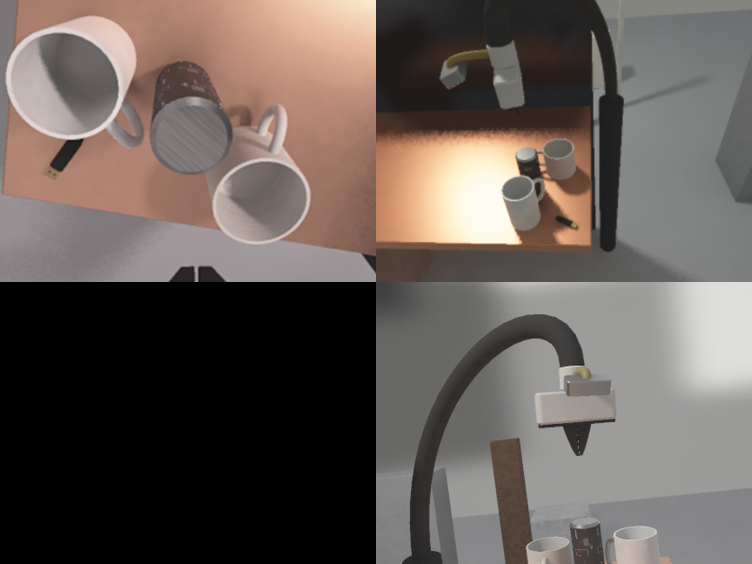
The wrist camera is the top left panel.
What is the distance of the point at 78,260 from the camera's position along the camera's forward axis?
157.6 cm

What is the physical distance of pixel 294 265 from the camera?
1644mm

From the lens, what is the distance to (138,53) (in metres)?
0.35

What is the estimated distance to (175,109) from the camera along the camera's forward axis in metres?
0.23

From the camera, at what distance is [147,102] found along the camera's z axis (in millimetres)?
364

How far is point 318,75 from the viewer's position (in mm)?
362
